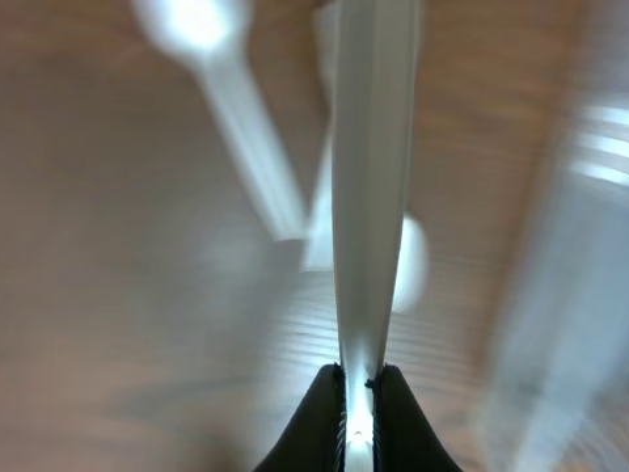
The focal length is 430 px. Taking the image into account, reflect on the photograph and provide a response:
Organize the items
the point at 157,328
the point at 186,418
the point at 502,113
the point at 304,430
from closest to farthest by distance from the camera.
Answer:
the point at 304,430, the point at 502,113, the point at 157,328, the point at 186,418

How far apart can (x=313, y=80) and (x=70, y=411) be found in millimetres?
273

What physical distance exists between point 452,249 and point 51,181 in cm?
23.8

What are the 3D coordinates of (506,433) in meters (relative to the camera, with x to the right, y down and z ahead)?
(0.148, 0.152, 0.313)

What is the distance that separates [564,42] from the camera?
22.1cm

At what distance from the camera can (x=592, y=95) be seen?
0.23 metres

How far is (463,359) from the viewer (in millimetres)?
291

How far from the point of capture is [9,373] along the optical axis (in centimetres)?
29.5

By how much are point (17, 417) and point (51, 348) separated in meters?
0.06

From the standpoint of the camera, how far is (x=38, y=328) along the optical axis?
0.28 m

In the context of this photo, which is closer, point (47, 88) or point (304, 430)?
point (304, 430)

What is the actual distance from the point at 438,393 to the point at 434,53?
22.8 centimetres

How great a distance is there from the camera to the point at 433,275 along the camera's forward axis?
0.27 meters

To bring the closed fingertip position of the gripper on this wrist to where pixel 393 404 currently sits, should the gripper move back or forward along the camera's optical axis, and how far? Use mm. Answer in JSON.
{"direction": "back", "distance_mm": 24}

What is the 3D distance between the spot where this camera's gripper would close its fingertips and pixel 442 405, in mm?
244

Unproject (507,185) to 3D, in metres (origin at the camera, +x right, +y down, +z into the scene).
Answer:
(0.118, -0.031, 0.249)

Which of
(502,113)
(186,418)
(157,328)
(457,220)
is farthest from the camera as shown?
(186,418)

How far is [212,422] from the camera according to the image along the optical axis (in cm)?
30.9

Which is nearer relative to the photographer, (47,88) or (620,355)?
(47,88)

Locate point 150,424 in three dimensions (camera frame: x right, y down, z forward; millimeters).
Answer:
(-115, 133, 310)

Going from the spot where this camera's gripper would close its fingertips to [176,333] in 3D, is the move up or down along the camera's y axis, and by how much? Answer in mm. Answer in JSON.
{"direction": "down", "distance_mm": 29}

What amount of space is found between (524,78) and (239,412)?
28.4 centimetres

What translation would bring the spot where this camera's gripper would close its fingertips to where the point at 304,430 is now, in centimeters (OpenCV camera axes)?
(-0.9, -0.5, -3.1)

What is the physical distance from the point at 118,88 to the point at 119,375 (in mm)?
184

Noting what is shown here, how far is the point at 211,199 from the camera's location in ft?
0.83

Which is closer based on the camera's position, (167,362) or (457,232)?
(457,232)

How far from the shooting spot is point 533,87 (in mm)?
229
